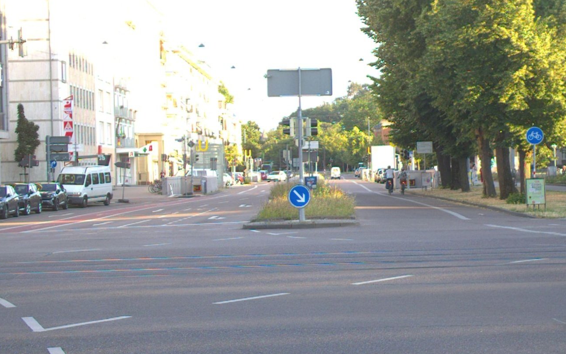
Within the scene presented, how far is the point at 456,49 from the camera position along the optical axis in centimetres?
5935

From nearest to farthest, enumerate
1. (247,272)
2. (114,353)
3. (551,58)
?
(114,353) → (247,272) → (551,58)

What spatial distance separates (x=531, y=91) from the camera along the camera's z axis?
58.2 m

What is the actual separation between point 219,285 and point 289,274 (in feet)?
7.64

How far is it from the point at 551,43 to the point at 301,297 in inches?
1568

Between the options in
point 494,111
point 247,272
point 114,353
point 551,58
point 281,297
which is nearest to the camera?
point 114,353

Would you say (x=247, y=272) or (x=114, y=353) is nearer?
(x=114, y=353)

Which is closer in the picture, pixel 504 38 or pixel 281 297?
pixel 281 297

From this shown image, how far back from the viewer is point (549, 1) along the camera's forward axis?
66549 millimetres

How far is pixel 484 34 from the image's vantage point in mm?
58753

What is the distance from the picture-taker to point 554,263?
22.7 m

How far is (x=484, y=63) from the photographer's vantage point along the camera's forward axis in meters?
60.1

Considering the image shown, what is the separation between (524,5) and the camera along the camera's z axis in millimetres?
57593

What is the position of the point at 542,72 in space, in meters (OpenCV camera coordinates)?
(9.73, -3.89, 56.21)

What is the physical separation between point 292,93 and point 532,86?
1424cm

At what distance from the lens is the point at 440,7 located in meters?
69.6

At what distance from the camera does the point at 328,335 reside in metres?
14.2

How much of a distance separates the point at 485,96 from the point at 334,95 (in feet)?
47.1

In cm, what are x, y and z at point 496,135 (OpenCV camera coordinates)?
(1049, -205, 7374)

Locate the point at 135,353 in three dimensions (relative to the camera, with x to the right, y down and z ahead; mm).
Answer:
(-1290, 1532, 13166)

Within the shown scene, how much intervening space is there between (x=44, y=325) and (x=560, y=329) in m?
5.34

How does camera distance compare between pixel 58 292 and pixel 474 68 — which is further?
pixel 474 68

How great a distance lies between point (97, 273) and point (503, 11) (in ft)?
122
